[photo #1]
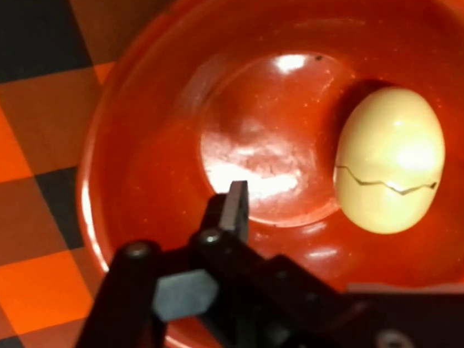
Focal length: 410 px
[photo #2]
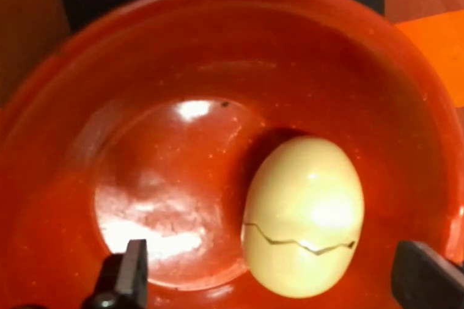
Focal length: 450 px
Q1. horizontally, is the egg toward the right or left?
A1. Right.

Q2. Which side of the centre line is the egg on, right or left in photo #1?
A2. Right.

